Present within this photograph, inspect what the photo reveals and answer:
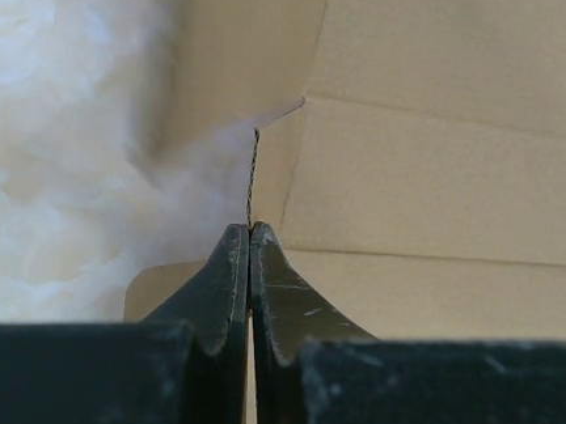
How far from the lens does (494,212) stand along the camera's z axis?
243 mm

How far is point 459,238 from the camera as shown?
23.7 centimetres

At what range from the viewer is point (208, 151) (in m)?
0.22

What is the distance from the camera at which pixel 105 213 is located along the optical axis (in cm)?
19.8

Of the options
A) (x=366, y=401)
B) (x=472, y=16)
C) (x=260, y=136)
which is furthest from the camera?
(x=472, y=16)

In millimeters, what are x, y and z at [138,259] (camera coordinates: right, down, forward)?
(-57, 19, 198)

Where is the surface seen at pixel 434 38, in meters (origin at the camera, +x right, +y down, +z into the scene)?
(0.069, -0.080, 0.234)

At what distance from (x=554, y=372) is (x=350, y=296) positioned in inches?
7.30

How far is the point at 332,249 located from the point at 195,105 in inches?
3.35

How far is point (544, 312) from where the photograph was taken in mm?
248

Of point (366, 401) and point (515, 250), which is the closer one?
point (366, 401)

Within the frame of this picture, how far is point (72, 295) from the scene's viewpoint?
18.8 centimetres

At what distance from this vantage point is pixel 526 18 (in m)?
0.25

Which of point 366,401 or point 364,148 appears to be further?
point 364,148

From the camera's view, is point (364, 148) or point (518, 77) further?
point (518, 77)

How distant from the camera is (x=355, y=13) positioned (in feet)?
0.73

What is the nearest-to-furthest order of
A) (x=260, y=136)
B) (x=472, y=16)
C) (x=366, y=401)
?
1. (x=366, y=401)
2. (x=260, y=136)
3. (x=472, y=16)

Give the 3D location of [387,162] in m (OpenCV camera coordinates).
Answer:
(0.045, -0.022, 0.226)

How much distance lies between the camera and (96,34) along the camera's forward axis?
21.2 cm

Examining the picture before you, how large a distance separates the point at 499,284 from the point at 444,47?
0.366 ft

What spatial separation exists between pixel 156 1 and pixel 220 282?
0.564ft

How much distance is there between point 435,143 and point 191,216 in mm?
114

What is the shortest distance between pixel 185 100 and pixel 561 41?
7.38 inches
